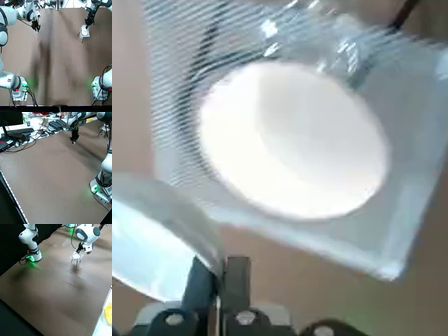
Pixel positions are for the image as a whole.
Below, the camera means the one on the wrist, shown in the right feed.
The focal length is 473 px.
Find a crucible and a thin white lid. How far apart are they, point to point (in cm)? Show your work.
Crucible: at (291, 138), depth ≈ 20.0 cm
Thin white lid: at (133, 233), depth ≈ 16.7 cm
Difference across the image ≈ 6.7 cm
Depth difference = 20.0 - 16.7 = 3.3 cm
Distance = √(difference across the image² + depth difference²) = √(6.7² + 3.3²) = 7.5 cm
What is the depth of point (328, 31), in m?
0.168
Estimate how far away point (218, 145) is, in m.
0.217
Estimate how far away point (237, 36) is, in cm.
18.2
